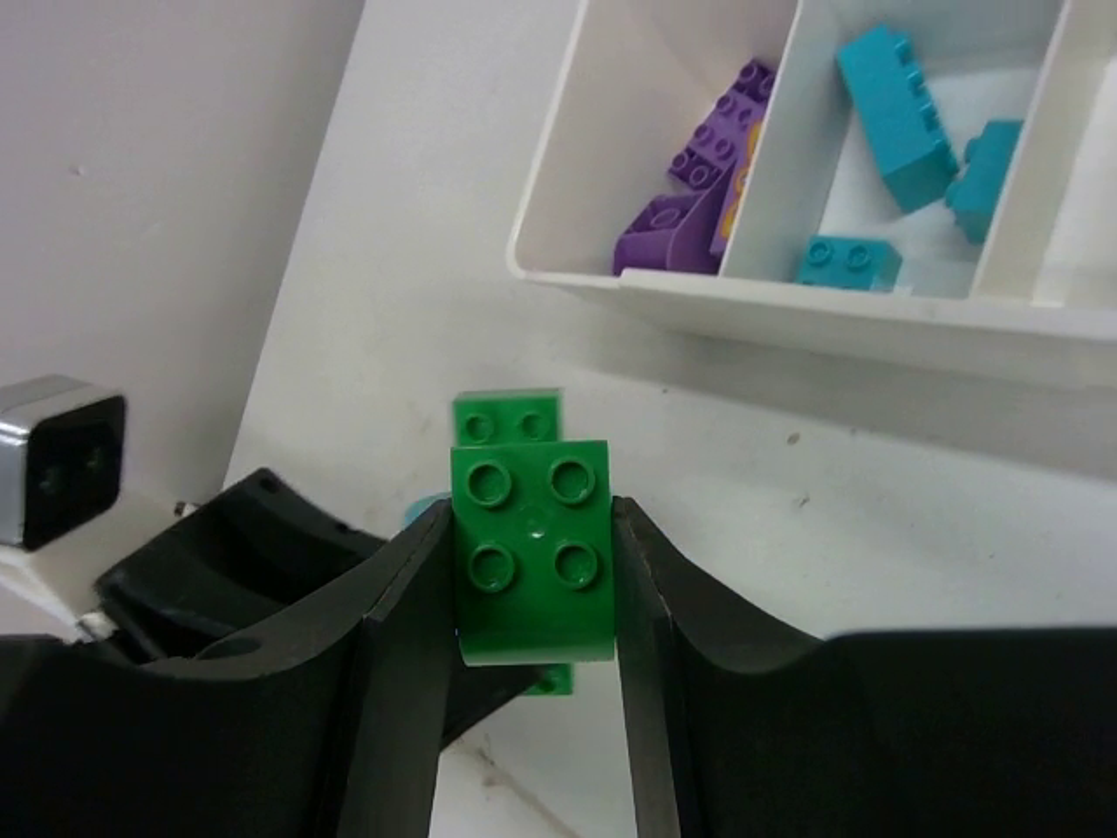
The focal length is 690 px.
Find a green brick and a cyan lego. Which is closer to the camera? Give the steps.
Green brick: at (533, 554), depth ≈ 13.4 cm
Cyan lego: at (882, 74), depth ≈ 25.0 cm
Compare the depths: 13.4 < 25.0
Closer: green brick
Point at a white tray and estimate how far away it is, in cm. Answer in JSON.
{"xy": [1025, 51], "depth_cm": 24.7}
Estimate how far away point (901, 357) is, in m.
0.24
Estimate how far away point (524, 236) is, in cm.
28.9
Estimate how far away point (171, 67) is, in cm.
60.7
